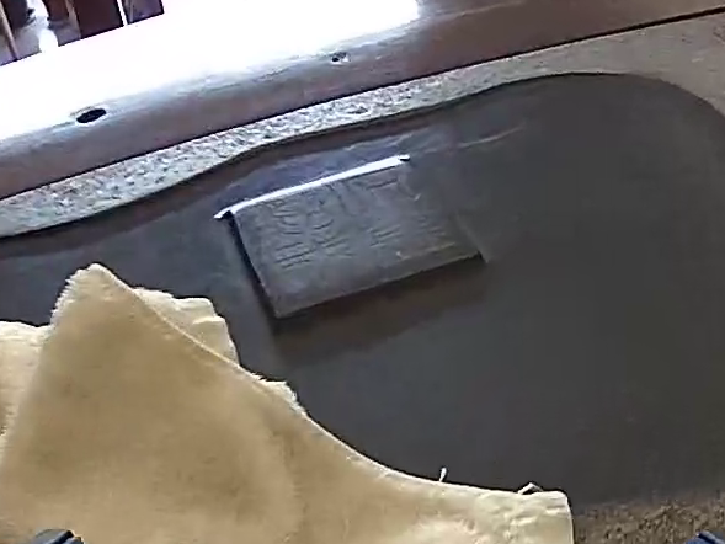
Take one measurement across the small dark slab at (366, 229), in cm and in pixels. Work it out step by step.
Real size: about 10.6 cm
Edge pixels: (249, 266), (440, 206)
Size in pixels = sqrt((440 - 249)^2 + (266 - 206)^2) = 200 px
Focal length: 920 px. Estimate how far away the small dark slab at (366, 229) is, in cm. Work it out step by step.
Depth = focal length * real size / size in pixels = 920 * 10.6 / 200 = 48.8 cm
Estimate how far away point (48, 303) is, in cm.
45.4
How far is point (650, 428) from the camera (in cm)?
35.8
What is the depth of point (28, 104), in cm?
64.9
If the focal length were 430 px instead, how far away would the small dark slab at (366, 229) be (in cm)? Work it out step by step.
Depth = focal length * real size / size in pixels = 430 * 10.6 / 200 = 22.8 cm
